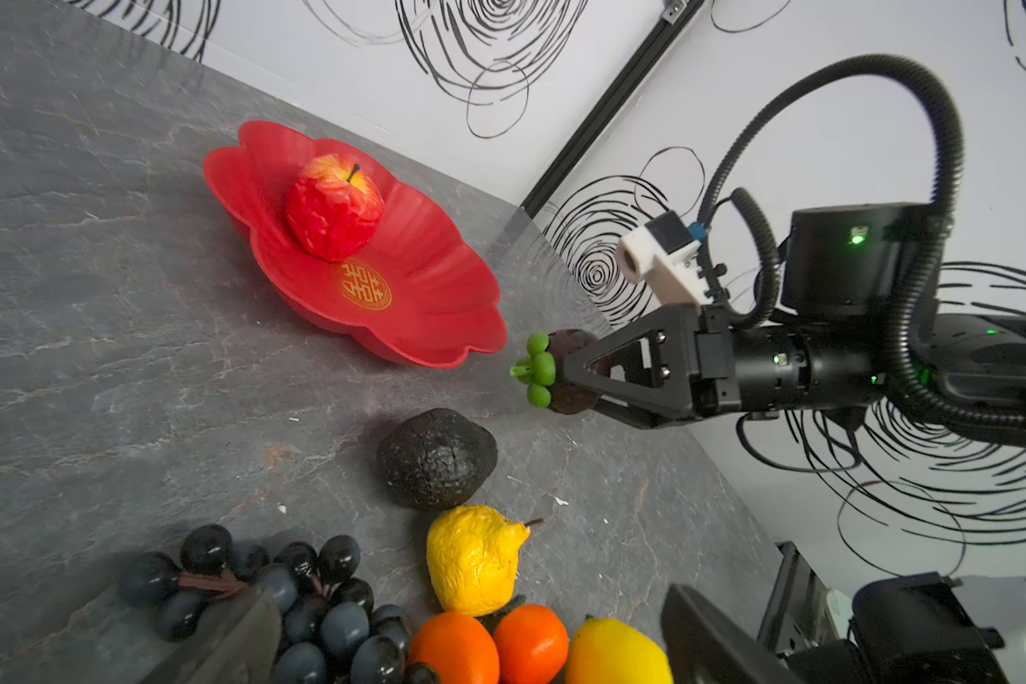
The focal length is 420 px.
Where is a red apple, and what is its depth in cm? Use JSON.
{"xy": [335, 201], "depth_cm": 31.8}
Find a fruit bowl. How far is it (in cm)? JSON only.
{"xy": [410, 295], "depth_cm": 40.7}
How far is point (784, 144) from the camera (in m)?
0.635
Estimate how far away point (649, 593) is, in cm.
35.8
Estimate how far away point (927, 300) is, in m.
0.245
